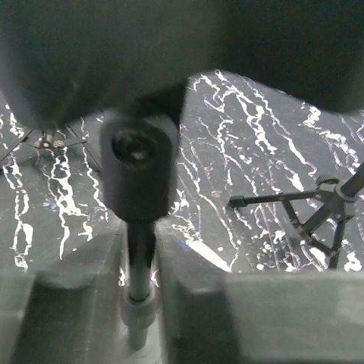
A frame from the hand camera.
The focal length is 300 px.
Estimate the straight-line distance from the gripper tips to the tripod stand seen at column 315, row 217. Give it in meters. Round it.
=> 0.27
